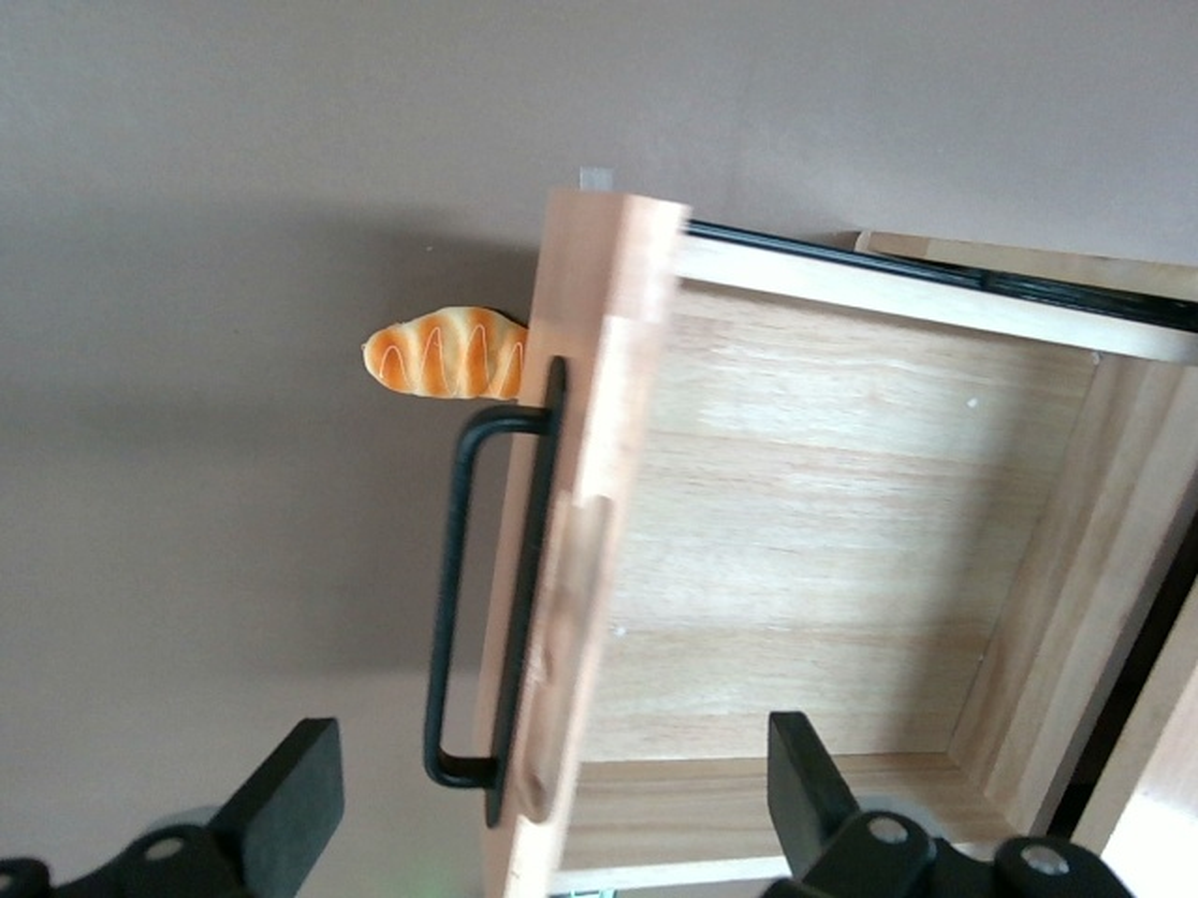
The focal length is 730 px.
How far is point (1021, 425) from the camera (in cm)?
37.6
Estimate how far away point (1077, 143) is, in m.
0.559
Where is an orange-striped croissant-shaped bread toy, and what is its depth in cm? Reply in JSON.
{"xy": [459, 350], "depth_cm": 47.4}
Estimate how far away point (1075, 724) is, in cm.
36.7
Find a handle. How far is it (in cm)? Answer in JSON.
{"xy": [455, 771], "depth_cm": 30.1}
